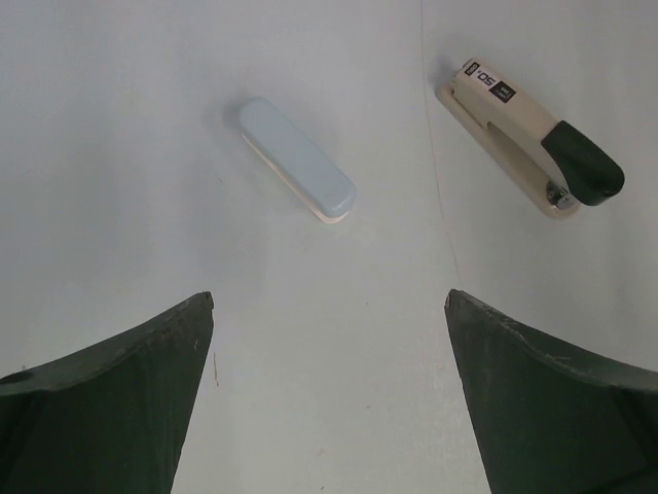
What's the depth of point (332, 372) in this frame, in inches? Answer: 12.4 inches
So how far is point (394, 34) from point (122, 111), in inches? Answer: 8.9 inches
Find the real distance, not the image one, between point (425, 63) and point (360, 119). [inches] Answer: 2.9 inches
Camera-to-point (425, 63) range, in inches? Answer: 13.1 inches
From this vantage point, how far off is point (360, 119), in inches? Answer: 12.8 inches
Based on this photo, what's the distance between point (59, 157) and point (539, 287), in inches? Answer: 15.5 inches
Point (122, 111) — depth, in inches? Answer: 12.1 inches
